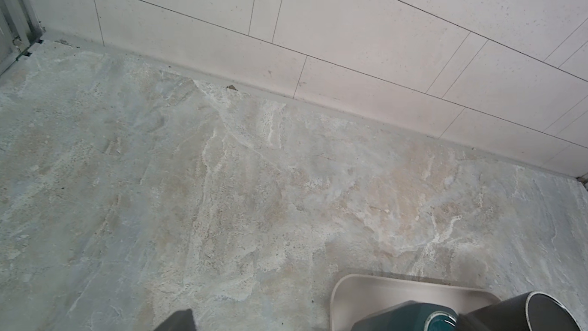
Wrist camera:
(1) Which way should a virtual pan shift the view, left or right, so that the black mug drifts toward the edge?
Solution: left
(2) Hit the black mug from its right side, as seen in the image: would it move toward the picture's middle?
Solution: yes
